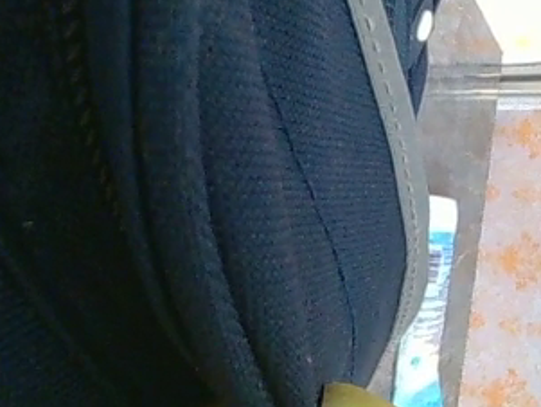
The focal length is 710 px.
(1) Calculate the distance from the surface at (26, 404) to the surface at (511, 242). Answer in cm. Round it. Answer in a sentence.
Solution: The actual distance between the surface at (26, 404) and the surface at (511, 242) is close to 74 cm.
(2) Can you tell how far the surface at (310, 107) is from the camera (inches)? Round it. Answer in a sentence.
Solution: From where the picture was taken, the surface at (310, 107) is about 3 in away.
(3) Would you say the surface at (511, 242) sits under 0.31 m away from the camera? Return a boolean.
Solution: false
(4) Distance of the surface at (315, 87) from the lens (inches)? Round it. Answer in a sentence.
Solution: The surface at (315, 87) lies at roughly 3 in from the camera.
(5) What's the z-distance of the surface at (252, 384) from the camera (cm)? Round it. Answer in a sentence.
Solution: From the viewpoint of this photo, the surface at (252, 384) is 7 cm away.
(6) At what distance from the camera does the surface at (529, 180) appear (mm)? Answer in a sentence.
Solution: In camera coordinates, the surface at (529, 180) has a depth of 764 mm.
